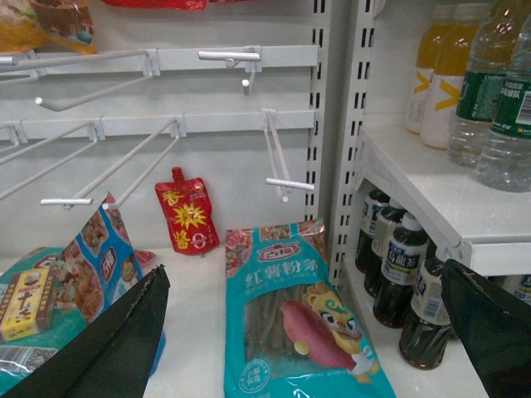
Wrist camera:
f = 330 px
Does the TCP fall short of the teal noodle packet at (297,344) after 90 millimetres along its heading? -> Yep
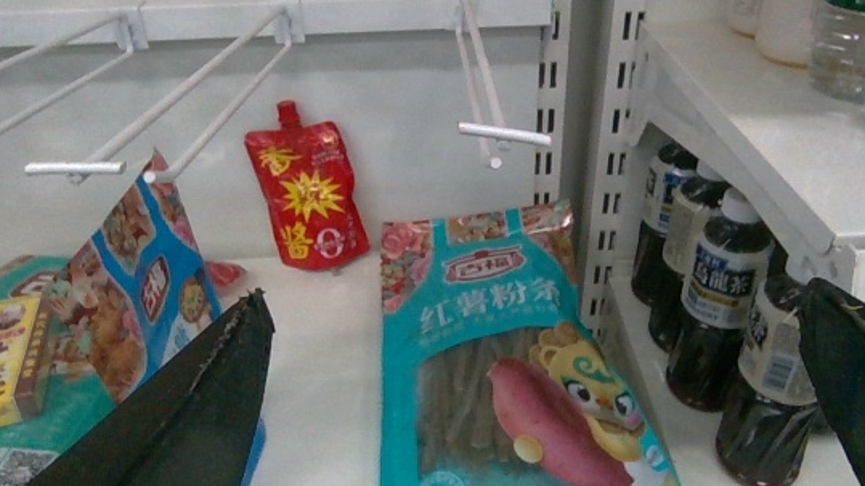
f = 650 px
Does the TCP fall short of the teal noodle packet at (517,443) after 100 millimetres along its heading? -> Yep
